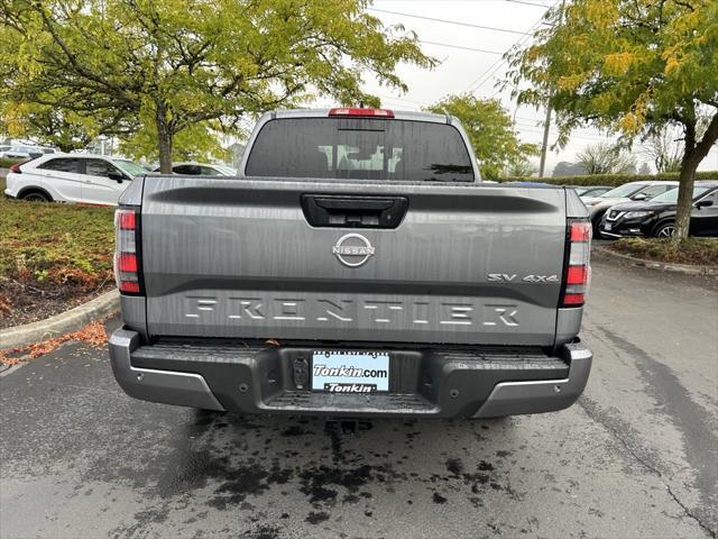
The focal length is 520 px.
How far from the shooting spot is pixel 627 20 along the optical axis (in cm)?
844

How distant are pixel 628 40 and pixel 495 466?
7488 millimetres

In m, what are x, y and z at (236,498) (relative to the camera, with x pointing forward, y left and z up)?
(2.59, 0.61, -1.14)

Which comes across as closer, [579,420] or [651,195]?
[579,420]

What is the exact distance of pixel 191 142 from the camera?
714 inches

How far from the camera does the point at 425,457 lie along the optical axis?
304cm

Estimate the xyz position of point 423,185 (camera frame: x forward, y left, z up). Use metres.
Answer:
(2.27, -0.28, 0.37)

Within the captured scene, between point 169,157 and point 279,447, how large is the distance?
33.2ft

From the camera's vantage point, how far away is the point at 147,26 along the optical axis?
8.55 meters

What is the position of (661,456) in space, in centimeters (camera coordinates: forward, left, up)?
(312, -182, -112)

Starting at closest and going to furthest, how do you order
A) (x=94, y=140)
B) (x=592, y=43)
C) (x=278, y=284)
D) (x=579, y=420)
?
1. (x=278, y=284)
2. (x=579, y=420)
3. (x=592, y=43)
4. (x=94, y=140)

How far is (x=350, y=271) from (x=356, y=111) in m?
1.64

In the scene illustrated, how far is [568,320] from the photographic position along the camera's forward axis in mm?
2381

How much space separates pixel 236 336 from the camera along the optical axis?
2369 mm

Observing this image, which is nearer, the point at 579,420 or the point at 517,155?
the point at 579,420

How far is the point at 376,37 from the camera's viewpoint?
33.7ft

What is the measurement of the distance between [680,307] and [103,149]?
3183 cm

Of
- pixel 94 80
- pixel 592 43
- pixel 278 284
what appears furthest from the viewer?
pixel 94 80

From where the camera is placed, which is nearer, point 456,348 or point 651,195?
point 456,348

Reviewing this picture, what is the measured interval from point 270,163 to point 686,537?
3124mm

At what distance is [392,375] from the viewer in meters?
2.41

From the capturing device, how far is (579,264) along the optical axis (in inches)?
91.2

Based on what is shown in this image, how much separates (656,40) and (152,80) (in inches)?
334
